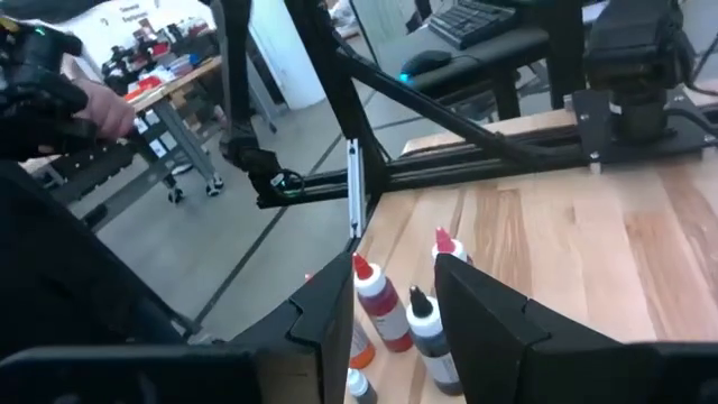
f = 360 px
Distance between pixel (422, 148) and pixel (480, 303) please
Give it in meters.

0.613

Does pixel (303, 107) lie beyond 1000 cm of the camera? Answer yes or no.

no

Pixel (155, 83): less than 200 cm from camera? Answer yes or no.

no

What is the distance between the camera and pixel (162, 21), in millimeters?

4221

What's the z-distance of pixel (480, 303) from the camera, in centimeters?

7.4

